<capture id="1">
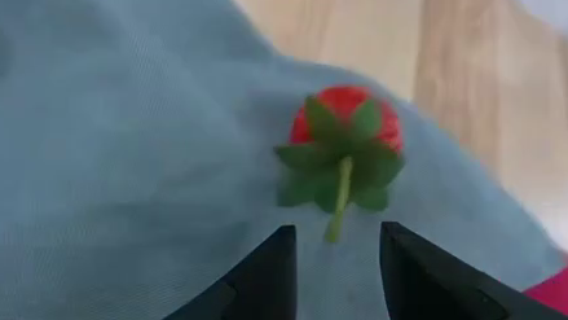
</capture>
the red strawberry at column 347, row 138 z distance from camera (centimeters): 11.7
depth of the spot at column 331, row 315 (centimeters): 11.5
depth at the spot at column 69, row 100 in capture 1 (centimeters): 11.4
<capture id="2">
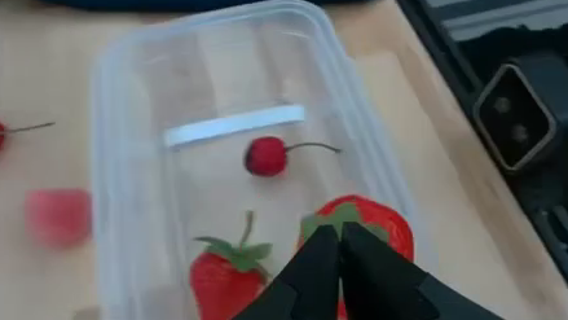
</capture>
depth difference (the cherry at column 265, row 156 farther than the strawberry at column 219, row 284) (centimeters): 3.6
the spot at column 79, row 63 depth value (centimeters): 28.3
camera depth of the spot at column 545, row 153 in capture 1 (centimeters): 19.8
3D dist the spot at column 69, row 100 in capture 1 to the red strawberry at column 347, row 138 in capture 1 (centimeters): 7.6
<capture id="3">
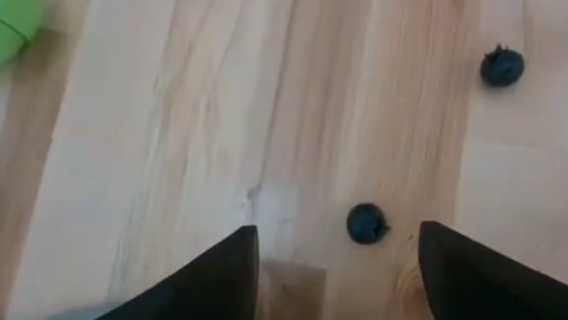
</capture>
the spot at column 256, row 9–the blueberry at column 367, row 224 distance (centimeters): 10.4
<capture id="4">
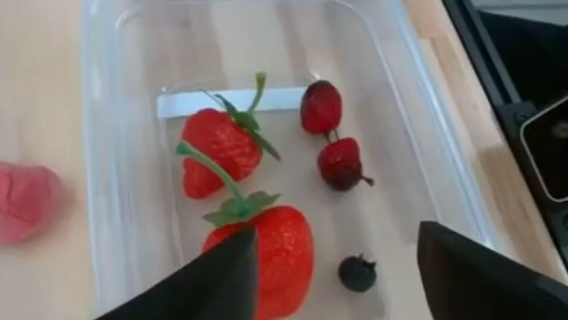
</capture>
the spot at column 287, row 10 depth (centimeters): 22.5
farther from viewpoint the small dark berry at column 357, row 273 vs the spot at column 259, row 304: small dark berry at column 357, row 273
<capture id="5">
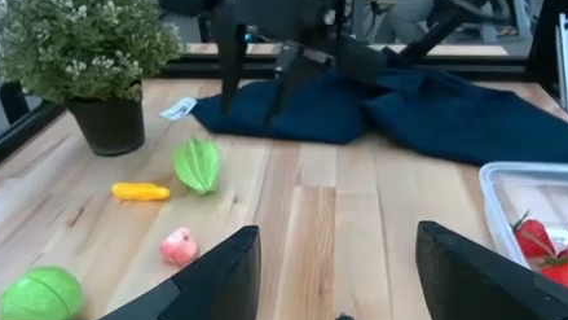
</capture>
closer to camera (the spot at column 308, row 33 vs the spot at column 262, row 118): spot at column 308, row 33
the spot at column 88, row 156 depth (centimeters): 52.4
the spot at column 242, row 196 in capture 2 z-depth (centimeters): 22.9
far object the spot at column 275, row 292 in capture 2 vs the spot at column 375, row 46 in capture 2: spot at column 375, row 46 in capture 2
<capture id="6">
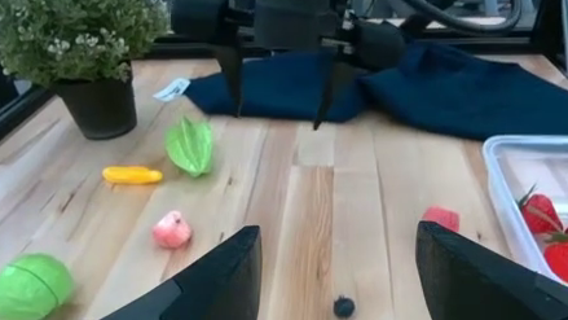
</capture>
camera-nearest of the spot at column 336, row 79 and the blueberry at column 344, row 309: blueberry at column 344, row 309
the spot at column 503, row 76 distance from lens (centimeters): 57.1
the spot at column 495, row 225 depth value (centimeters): 35.3
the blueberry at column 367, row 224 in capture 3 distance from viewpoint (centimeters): 15.4
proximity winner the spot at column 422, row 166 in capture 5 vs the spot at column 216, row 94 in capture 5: spot at column 422, row 166 in capture 5
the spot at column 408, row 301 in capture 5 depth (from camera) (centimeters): 32.2
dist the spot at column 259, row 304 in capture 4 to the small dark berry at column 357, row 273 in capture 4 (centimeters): 4.6
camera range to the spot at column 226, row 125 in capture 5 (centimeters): 56.3
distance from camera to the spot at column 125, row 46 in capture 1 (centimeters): 12.6
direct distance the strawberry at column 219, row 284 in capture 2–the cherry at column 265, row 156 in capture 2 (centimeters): 6.9
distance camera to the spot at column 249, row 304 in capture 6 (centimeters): 8.9
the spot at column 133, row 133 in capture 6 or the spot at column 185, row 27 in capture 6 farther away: spot at column 133, row 133 in capture 6
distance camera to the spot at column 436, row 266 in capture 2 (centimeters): 20.1
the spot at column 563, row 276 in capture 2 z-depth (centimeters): 20.0
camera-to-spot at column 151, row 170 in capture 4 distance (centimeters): 17.9
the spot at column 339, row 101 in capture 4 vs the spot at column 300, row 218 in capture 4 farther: spot at column 339, row 101 in capture 4
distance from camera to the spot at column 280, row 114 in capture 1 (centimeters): 13.5
